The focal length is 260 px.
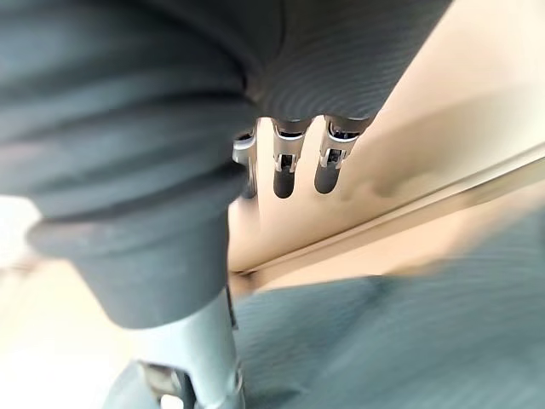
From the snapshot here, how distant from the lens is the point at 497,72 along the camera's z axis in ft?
0.475

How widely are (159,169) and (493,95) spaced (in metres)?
0.198

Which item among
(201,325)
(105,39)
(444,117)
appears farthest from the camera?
(444,117)

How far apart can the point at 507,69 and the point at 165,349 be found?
213mm

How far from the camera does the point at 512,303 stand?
91 mm

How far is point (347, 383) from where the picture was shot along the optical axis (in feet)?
0.312

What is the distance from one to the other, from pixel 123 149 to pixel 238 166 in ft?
0.078

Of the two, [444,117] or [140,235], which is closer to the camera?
[140,235]

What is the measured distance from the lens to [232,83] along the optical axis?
53 millimetres

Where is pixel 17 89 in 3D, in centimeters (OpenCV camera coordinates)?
(-3.8, -1.9, 3.8)

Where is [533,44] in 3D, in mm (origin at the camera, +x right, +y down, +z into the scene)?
(142, -91, 132)

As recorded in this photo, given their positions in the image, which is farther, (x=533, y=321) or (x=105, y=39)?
(x=533, y=321)

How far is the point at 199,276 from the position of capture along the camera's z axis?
0.059m

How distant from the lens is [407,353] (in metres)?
0.095

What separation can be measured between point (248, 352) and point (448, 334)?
8.2cm

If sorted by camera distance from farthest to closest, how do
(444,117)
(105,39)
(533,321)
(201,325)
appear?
(444,117)
(533,321)
(201,325)
(105,39)

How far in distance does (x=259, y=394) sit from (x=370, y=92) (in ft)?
0.383

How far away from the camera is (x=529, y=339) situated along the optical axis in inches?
3.13

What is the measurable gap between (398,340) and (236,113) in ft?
0.330

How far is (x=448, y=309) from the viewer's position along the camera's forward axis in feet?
0.330

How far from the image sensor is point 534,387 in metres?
0.069

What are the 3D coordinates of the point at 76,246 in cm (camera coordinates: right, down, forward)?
(-3.6, 0.6, 4.9)

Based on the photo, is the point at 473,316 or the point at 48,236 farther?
the point at 473,316
